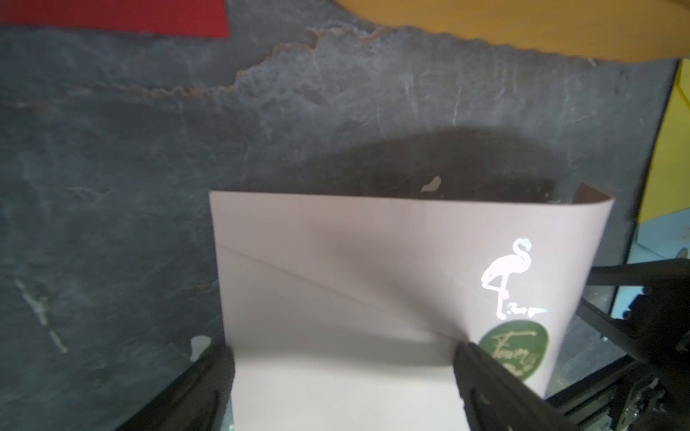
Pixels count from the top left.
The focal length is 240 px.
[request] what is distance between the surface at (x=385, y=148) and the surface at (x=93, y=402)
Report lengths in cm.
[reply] They're about 13.6 cm apart.
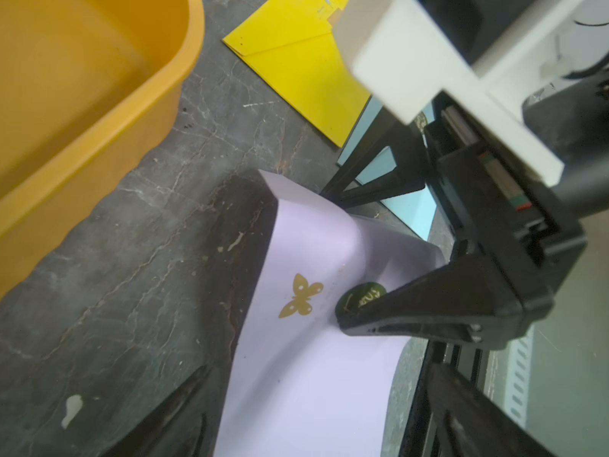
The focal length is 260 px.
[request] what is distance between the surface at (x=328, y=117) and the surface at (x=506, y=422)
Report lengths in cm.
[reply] They're about 20.3 cm apart.
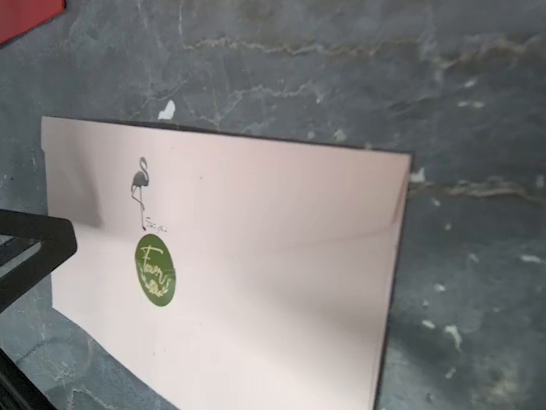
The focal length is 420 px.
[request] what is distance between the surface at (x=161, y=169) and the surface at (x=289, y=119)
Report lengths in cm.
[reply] They're about 6.9 cm apart.
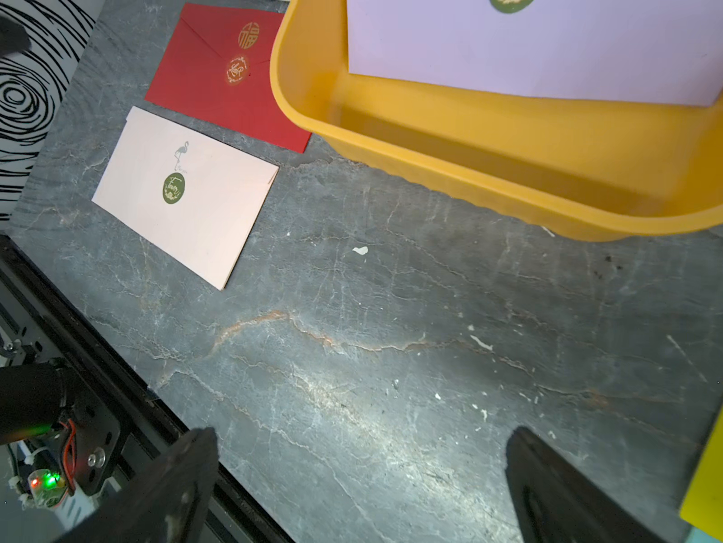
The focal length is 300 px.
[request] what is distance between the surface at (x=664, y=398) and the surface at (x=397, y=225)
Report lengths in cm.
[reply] They're about 16.8 cm apart.
